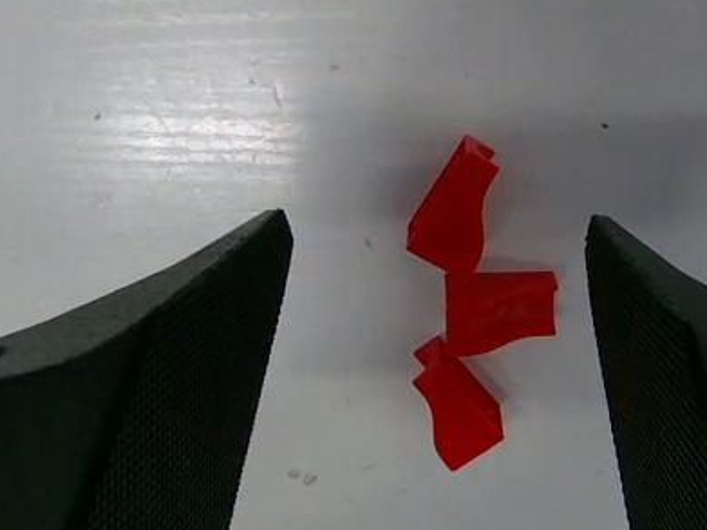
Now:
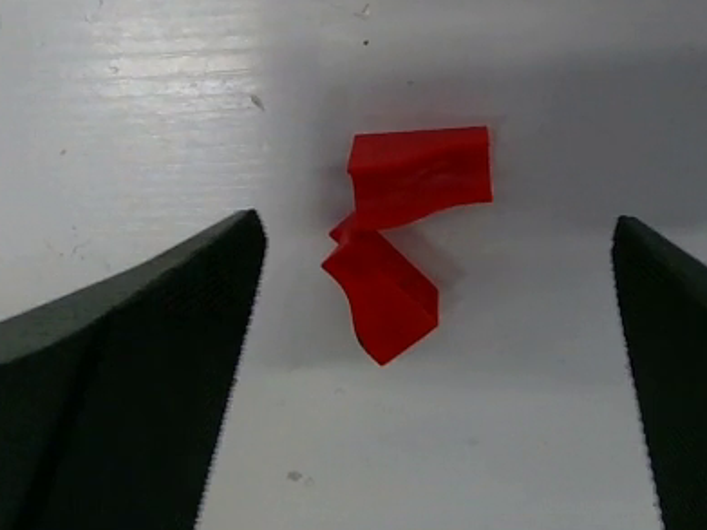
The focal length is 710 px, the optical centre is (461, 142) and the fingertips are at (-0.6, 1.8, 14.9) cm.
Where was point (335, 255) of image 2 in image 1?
[424, 375]
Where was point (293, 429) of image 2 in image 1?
[359, 524]
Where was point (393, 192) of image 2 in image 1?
[474, 324]
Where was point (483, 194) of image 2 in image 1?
[548, 328]
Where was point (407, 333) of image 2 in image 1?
[476, 444]
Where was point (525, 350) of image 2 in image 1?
[572, 464]
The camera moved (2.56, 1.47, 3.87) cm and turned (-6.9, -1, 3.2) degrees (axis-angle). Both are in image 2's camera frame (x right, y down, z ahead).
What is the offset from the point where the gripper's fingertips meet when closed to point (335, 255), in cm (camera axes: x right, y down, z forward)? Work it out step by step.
Match in image 1: (424, 375)
Lens distortion: small
Without the rotation = (424, 375) rotated by (6.9, 1, -3.2) degrees = (448, 285)
Shift in x = 448 - 335 = 113 px
Pixels from centre = 448 - 461 = -13 px
Depth = (focal length * move right - pixels from centre * move ahead) / shift = (710 * 2.56 - (-13) * 3.87) / 113 = (1817.6 - (-50.31)) / 113 = 1867.91 / 113 = 16.5 cm
Right of the camera = (x - centre x) * depth / focal length = (335 - 461) * 16.5 / 710 = -2.9 cm
Down from the camera = (y - centre y) * depth / focal length = (255 - 142) * 16.5 / 710 = 2.6 cm
From the fingertips = (right, down, depth) - fingertips = (-2.9, 2.6, 16.5) - (-0.6, 1.8, 14.9) = (-2.3, 0.8, 1.6) cm
Would the fingertips close on that exact spot? maybe
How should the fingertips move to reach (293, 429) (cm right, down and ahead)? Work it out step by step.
Match in image 1: (359, 524)
Lens distortion: small
Without the rotation = (359, 524) rotated by (6.9, 1, -3.2) degrees = (395, 424)
Shift in x = 395 - 293 = 102 px
Pixels from centre = 395 - 461 = -66 px
Depth = (focal length * move right - pixels from centre * move ahead) / shift = (710 * 2.56 - (-66) * 3.87) / 102 = (1817.6 - (-255.42)) / 102 = 2073.02 / 102 = 20.3 cm
Right of the camera = (x - centre x) * depth / focal length = (293 - 461) * 20.3 / 710 = -4.8 cm
Down from the camera = (y - centre y) * depth / focal length = (429 - 142) * 20.3 / 710 = 8.2 cm
From the fingertips = (right, down, depth) - fingertips = (-4.8, 8.2, 20.3) - (-0.6, 1.8, 14.9) = (-4.2, 6.4, 5.4) cm
Would the fingertips close on that exact spot? no
